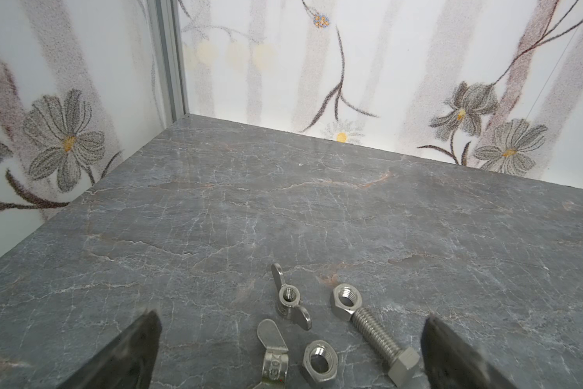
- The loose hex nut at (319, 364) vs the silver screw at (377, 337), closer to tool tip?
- The loose hex nut.
